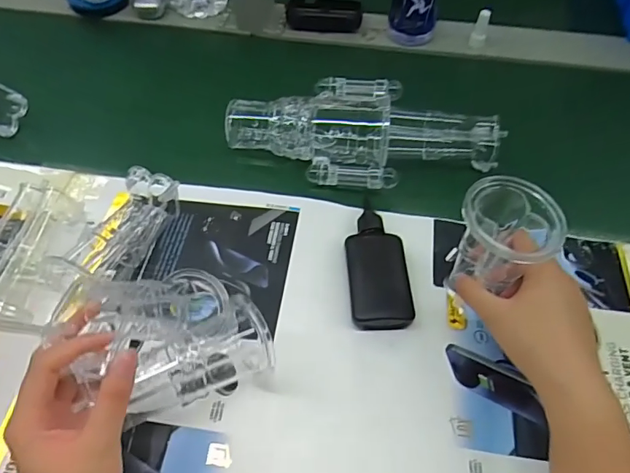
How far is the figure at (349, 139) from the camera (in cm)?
51.8
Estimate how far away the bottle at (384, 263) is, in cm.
44.5
